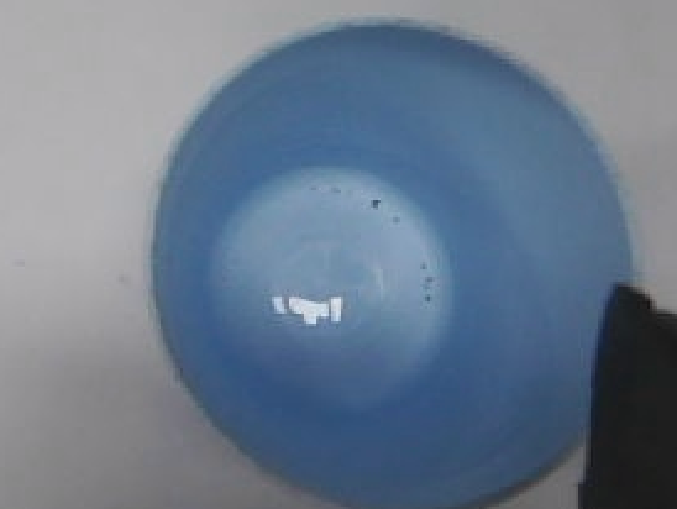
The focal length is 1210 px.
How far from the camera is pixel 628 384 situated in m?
0.107

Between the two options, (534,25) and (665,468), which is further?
(534,25)

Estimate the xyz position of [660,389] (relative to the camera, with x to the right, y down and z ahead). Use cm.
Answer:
(2.5, 1.0, 10.2)

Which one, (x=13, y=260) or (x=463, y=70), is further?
(x=13, y=260)

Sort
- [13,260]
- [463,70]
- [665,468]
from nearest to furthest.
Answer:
[665,468] → [463,70] → [13,260]

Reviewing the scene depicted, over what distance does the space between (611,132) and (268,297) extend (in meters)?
0.085

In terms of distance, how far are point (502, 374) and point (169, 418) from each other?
0.231 ft

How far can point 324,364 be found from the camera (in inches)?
10.43

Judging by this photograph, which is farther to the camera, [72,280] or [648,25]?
[648,25]

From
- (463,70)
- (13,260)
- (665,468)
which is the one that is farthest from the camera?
(13,260)

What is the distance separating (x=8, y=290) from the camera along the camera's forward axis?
257 mm

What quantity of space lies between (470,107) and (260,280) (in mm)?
69

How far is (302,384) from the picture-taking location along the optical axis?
264 millimetres

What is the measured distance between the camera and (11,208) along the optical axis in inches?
10.19

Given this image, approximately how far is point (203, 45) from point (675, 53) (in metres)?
0.106

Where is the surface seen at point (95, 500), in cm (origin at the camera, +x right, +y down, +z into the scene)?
(-5.1, 5.1, 25.5)

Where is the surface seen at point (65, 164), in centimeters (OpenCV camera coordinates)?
(-6.0, -1.9, 26.2)

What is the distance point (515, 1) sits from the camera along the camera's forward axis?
0.279 meters

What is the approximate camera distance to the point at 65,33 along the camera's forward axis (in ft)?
0.868

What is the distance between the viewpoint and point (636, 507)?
105 mm

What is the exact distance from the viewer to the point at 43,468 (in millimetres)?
254

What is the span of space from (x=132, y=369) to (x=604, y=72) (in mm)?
124

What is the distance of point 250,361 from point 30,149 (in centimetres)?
6.7
